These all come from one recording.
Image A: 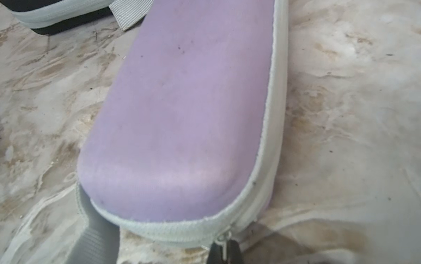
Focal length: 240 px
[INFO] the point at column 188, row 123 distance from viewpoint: 3.4 inches.
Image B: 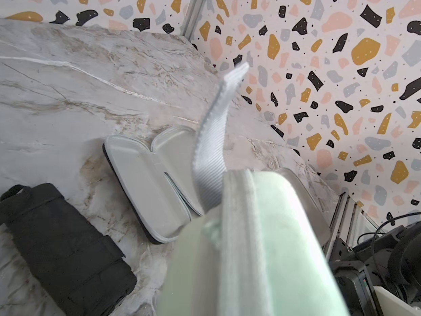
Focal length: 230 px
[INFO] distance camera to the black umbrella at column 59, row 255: 10.1 inches.
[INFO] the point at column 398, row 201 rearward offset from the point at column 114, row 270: 12.6 inches.
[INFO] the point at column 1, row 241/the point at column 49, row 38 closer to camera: The point at column 1, row 241.
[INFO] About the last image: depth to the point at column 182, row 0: 29.0 inches.
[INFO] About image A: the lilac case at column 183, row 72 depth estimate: 3.9 inches.
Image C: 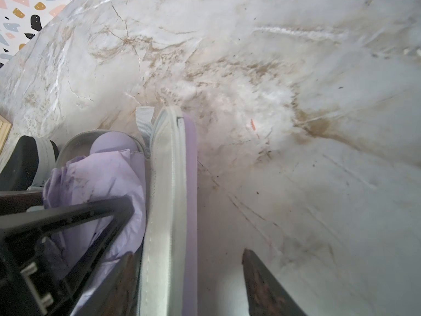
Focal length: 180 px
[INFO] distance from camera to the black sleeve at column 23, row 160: 8.2 inches.
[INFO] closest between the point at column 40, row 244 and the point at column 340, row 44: The point at column 40, row 244.
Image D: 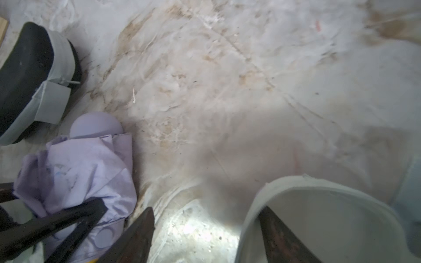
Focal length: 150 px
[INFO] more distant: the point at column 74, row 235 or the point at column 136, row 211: The point at column 136, row 211.
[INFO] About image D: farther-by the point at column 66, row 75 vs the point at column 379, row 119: 3.1 inches.
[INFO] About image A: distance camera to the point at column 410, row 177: 3.9 inches.
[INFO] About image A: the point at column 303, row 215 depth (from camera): 4.2 inches.
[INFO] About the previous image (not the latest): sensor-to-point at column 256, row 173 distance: 5.6 inches.
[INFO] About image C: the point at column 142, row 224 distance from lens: 5.3 inches.
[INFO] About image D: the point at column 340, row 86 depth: 4.1 inches.
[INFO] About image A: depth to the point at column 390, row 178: 4.0 inches.
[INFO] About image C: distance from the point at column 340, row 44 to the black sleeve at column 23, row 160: 13.5 inches.
